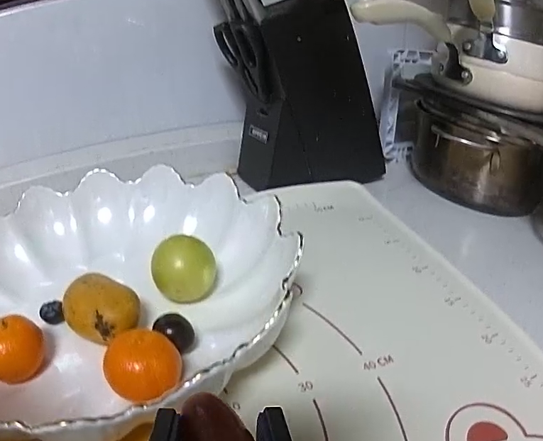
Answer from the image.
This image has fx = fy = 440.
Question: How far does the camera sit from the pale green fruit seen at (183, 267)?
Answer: 12 inches

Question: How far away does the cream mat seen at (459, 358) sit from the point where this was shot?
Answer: 11 inches

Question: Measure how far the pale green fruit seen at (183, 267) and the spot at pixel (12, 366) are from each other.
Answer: 5 inches

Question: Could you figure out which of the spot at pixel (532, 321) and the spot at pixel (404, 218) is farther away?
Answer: the spot at pixel (404, 218)

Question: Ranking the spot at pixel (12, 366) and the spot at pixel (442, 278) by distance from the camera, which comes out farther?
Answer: the spot at pixel (442, 278)

